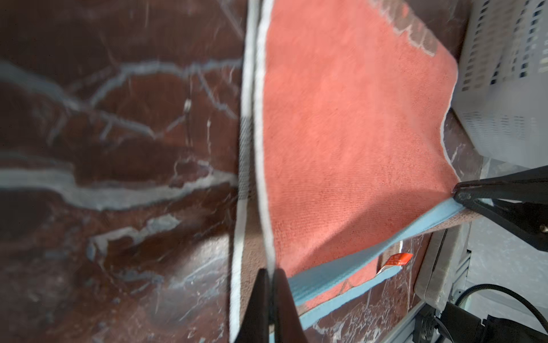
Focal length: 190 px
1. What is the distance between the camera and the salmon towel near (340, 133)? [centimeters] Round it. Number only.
14
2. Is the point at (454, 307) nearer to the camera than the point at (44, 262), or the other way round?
point at (44, 262)
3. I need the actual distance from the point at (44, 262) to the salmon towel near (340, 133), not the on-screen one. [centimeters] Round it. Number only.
17
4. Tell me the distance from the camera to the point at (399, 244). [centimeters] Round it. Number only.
26
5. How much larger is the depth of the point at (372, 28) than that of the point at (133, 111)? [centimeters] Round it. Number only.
7
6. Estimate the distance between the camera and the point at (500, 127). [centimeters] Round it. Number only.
29
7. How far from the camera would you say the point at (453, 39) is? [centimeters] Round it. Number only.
29
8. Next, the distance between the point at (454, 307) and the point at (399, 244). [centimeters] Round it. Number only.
29
